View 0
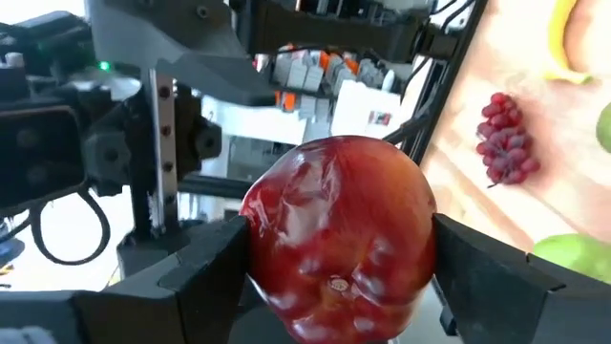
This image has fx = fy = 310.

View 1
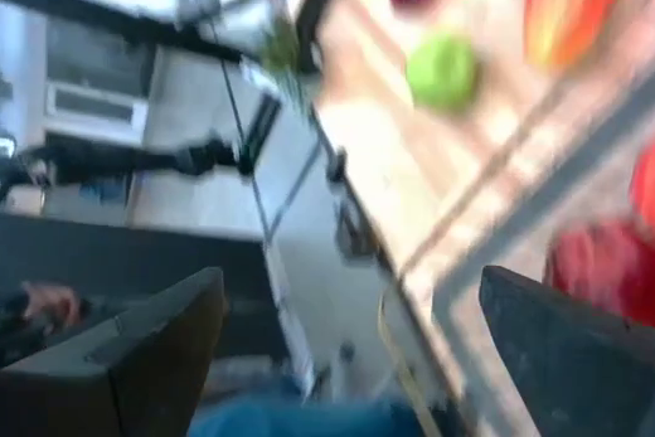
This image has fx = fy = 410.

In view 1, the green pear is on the right.
